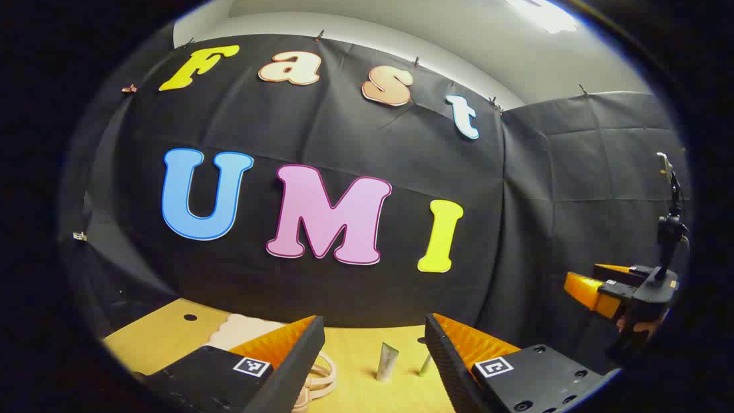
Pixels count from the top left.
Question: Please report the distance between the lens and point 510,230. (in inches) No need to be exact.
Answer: 33 in.

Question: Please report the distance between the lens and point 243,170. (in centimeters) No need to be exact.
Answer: 58 cm.

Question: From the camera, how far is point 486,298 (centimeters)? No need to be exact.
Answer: 83 cm.

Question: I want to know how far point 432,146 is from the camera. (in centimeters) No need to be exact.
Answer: 78 cm.

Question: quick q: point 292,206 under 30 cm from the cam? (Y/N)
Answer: N.

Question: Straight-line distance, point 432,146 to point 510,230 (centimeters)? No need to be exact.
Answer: 57 cm.

